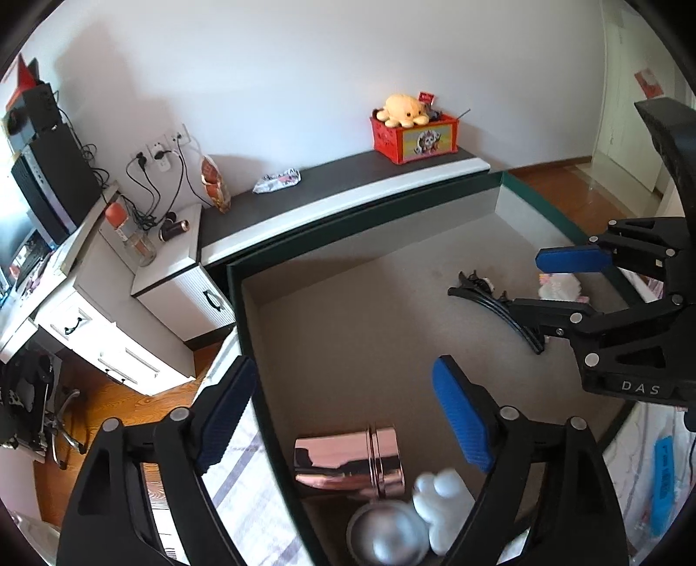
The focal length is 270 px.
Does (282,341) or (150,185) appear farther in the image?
(150,185)

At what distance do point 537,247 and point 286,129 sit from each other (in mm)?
1004

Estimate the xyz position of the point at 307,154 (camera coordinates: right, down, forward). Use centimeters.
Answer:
(-14.4, -55.8, 103.0)

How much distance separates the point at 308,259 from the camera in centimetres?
21.4

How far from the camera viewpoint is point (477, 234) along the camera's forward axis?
0.246m

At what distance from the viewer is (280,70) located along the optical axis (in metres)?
0.735

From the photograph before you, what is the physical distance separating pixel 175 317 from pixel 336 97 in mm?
1075

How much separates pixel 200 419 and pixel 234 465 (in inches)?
4.73

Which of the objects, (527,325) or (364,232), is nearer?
(527,325)

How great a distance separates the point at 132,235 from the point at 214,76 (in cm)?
63.2

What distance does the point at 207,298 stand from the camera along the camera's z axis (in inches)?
34.57

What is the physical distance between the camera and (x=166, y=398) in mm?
916

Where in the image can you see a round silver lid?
(386, 533)

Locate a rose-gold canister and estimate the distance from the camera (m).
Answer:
(348, 462), 0.108 m

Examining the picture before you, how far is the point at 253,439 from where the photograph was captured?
0.160 metres

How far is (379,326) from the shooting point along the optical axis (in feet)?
0.659

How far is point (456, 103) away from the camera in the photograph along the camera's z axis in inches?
40.85

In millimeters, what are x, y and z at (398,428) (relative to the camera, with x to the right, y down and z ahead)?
(36, 90, 151)

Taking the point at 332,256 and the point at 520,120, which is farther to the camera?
the point at 520,120

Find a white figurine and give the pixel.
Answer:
(443, 510)
